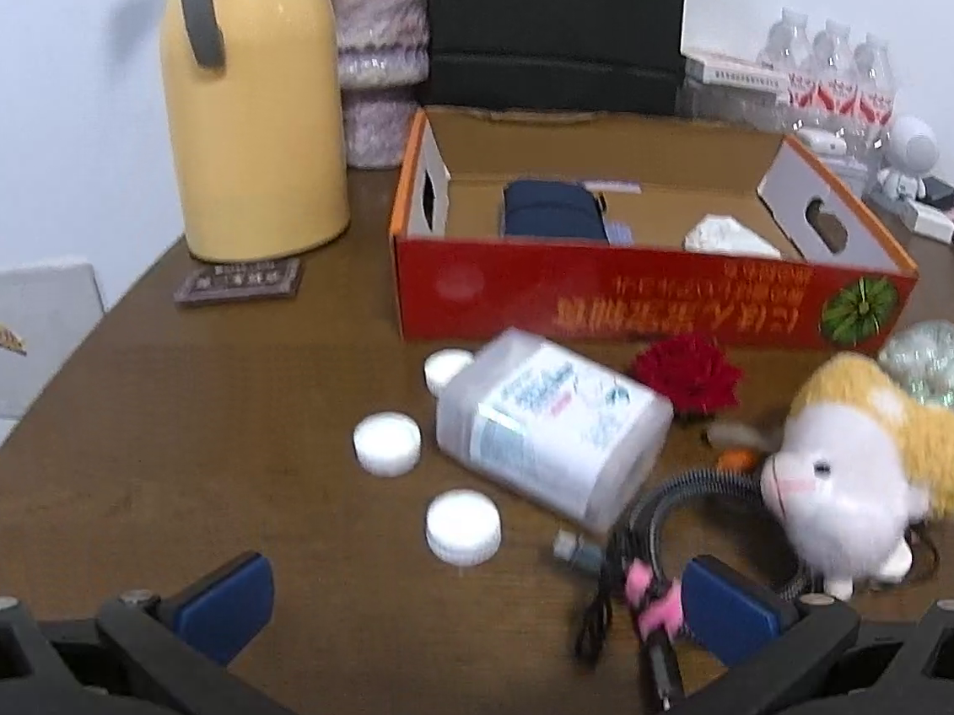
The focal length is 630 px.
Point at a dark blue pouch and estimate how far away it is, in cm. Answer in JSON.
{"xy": [551, 212], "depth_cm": 40.6}
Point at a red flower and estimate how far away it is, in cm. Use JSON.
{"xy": [686, 373], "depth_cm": 29.7}
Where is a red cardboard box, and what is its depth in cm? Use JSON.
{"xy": [648, 301], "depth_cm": 34.1}
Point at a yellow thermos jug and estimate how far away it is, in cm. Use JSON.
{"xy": [251, 90], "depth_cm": 37.2}
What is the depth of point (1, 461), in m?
0.275
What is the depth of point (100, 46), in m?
0.629
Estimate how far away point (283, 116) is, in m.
0.396
